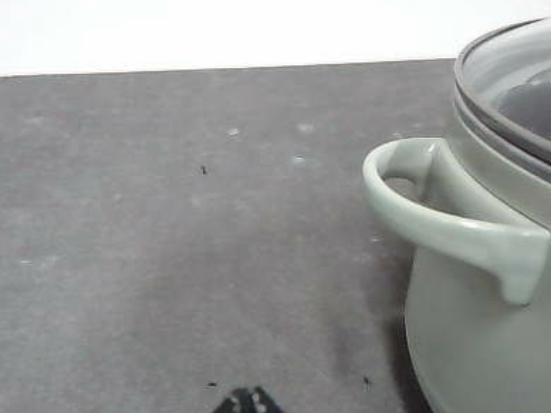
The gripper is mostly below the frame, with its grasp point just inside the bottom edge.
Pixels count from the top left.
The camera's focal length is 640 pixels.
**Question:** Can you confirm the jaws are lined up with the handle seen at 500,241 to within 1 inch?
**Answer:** No.

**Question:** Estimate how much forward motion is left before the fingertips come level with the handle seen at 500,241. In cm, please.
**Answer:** 5.5 centimetres.

